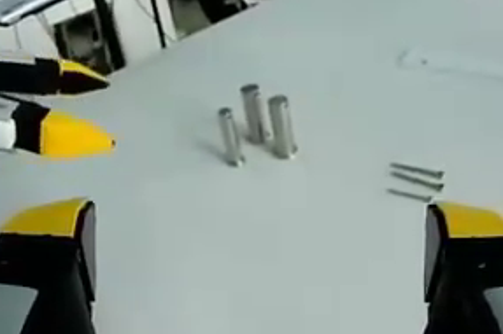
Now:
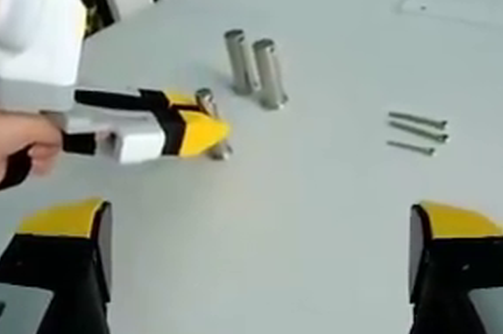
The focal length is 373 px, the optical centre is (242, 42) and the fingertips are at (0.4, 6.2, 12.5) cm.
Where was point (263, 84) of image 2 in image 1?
[276, 136]
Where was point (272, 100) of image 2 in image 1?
[283, 150]
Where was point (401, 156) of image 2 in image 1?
[400, 204]
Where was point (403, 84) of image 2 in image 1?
[404, 136]
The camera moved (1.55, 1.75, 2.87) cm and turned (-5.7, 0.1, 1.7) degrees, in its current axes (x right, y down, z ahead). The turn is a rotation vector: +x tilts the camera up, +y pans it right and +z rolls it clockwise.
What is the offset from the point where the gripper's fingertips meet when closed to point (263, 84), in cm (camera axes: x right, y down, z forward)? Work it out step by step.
Same point in image 1: (276, 136)
Lens distortion: small
Without the rotation = (276, 136) rotated by (5.7, -0.1, -1.7) degrees = (277, 96)
Disparity in x = 277 - 263 = 14 px
Pixels from centre = 277 - 242 = 35 px
Depth = (focal length × move right - pixels from centre × move ahead) / disparity = (373 × 1.55 - 35 × 2.87) / 14 = (578.15 - 100.45) / 14 = 477.7 / 14 = 34.1 cm
Right of the camera = (x - centre x) × depth / focal length = (263 - 242) × 34.1 / 373 = 1.9 cm
Down from the camera = (y - centre y) × depth / focal length = (84 - 42) × 34.1 / 373 = 3.8 cm
Offset = (right, down, depth) - fingertips = (1.9, 3.8, 34.1) - (0.4, 6.2, 12.5) = (1.5, -2.4, 21.6) cm
Between the fingers? no
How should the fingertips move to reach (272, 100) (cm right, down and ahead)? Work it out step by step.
Same point in image 1: (283, 150)
Lens distortion: too large to triangulate
Depth ≈ 33.9 cm
Right of the camera = (x - centre x) × depth / focal length = (272 - 242) × 33.9 / 373 = 2.7 cm
Down from the camera = (y - centre y) × depth / focal length = (100 - 42) × 33.9 / 373 = 5.3 cm
Offset = (right, down, depth) - fingertips = (2.7, 5.3, 33.9) - (0.4, 6.2, 12.5) = (2.3, -0.9, 21.4) cm
Between the fingers? no
